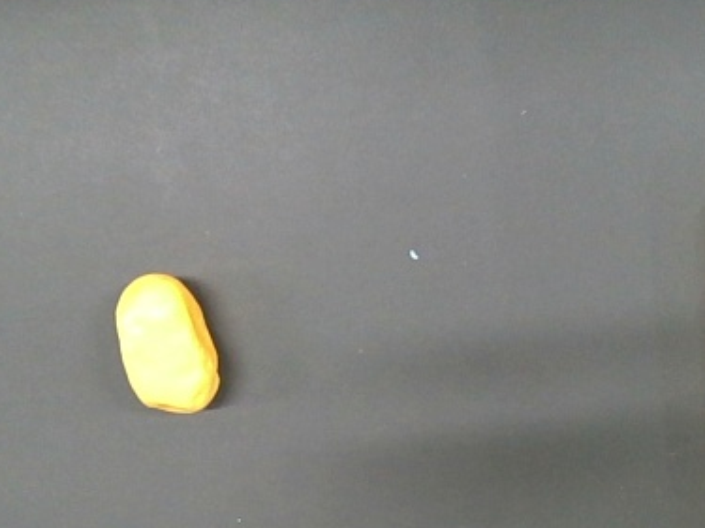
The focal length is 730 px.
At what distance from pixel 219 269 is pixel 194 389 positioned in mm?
83

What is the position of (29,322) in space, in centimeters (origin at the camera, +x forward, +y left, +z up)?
(49.4, 22.2, -4.0)

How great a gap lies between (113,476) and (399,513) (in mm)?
204

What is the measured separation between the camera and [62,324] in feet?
1.622

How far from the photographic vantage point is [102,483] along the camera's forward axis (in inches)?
19.76

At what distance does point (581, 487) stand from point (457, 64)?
29.8 cm

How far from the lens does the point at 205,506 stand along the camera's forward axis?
50.2cm

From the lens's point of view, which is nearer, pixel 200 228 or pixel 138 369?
pixel 138 369

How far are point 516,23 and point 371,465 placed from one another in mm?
305

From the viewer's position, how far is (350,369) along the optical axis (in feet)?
1.621

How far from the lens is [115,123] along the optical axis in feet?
1.586

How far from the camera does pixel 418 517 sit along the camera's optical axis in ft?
1.642

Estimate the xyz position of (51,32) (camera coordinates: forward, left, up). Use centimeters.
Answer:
(48.0, 19.3, 14.7)

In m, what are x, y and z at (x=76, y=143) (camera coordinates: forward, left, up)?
(0.485, 0.181, 0.078)

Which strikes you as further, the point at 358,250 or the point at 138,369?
the point at 358,250

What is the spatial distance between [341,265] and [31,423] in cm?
24.5

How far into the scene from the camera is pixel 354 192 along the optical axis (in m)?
0.485

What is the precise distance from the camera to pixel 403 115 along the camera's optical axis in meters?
0.481

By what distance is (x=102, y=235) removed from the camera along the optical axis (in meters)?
0.489

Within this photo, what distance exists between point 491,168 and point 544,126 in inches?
1.65

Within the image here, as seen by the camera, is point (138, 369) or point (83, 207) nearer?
point (138, 369)
